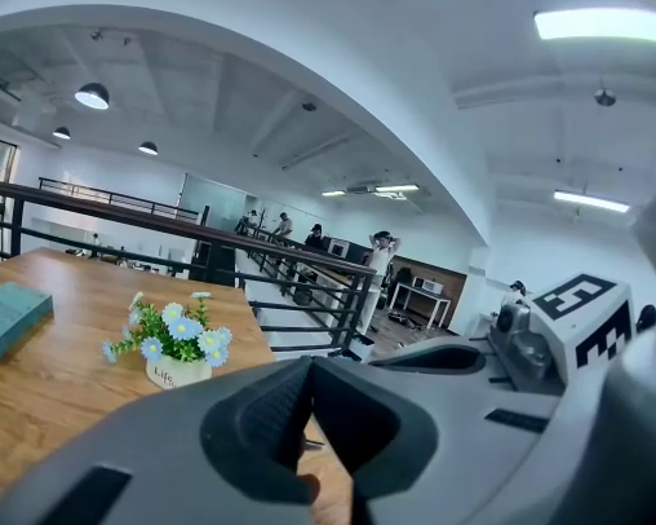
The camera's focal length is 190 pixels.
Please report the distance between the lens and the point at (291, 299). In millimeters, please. It's 2863 millimeters away.
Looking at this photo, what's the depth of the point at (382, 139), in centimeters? The point at (382, 139) sits about 150 centimeters away.
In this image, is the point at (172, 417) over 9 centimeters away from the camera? nope
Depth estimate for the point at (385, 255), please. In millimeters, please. Somewhere near 2661 millimeters.
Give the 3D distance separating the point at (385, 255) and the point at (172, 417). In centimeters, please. Close to 276 centimeters.
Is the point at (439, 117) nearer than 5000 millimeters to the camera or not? yep
